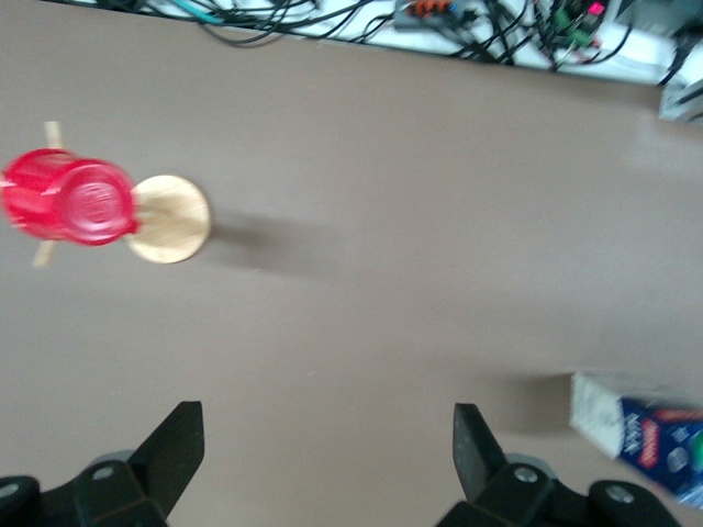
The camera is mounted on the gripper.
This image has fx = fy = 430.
Q: How far away from the viewer does the spot at (87, 381) sit in metres? Answer in a sentence.
A: The spot at (87, 381) lies at roughly 0.617 m from the camera.
Q: How far is the milk at (647, 430) from where the picture was taken in metres? Answer in a sentence.
A: In this image, the depth of the milk at (647, 430) is roughly 0.430 m.
Q: Please tell me the depth of the spot at (325, 59) as seen from the camera. (in metres) Answer in a sentence.
A: The depth of the spot at (325, 59) is 0.593 m.
Q: What's the camera depth reading for the spot at (134, 303) in metres? Answer in a sentence.
A: The distance from the camera to the spot at (134, 303) is 0.611 m.
Q: does the camera sit more than 0.25 m from the spot at (301, 71)
(yes/no)
A: yes
